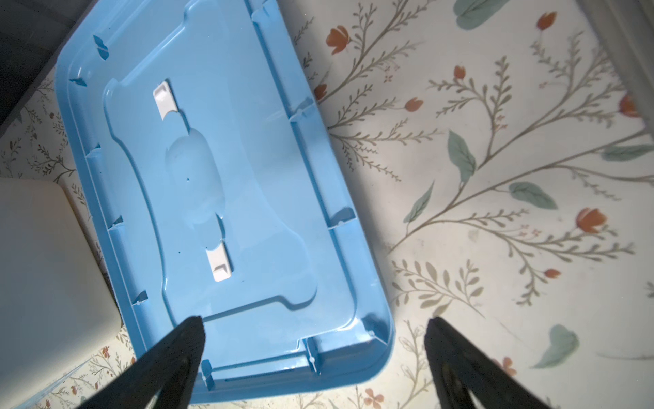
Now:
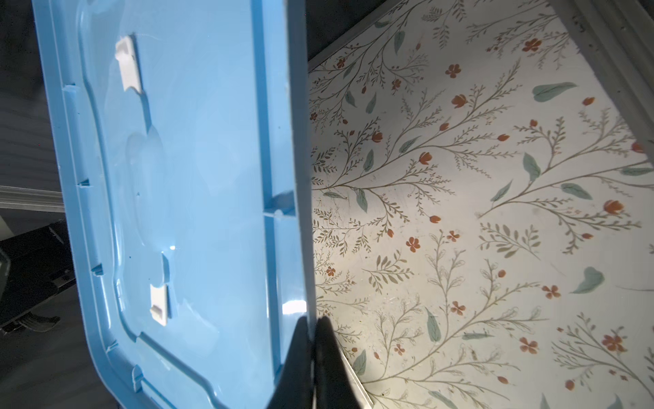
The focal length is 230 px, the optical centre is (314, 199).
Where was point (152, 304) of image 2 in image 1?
moved
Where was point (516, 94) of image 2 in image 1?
[428, 17]
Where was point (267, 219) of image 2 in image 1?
moved
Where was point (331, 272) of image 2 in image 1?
hidden
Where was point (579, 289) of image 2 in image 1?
[543, 361]
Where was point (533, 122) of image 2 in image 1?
[460, 70]
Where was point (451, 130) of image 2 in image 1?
[331, 98]
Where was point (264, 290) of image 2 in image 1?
moved
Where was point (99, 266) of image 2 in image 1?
moved
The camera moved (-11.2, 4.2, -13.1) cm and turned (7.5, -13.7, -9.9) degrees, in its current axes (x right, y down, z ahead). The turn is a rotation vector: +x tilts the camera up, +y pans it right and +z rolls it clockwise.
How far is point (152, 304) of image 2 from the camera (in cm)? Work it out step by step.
Same point in image 1: it moved, so can't triangulate
Estimated depth ≈ 16.1 cm
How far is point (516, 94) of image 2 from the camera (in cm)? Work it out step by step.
Same point in image 1: (428, 17)
Lens distortion: small, but non-square pixels can throw off triangulation
Estimated depth ≈ 25.4 cm
